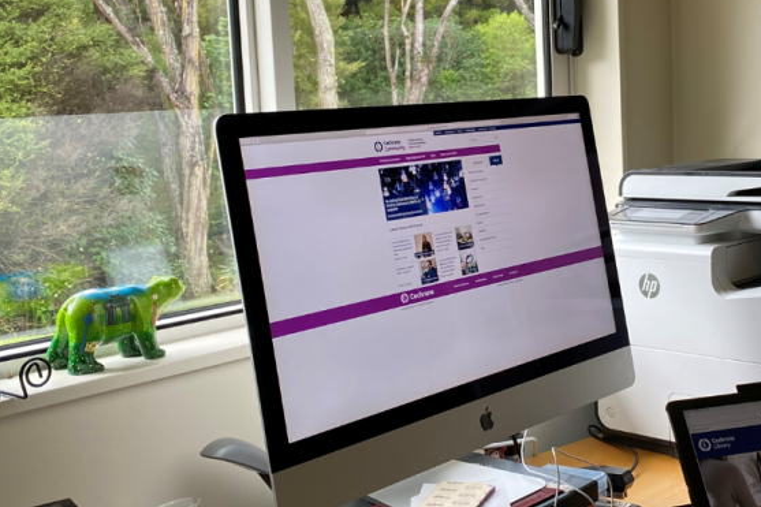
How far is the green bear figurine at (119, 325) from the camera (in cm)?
123.4
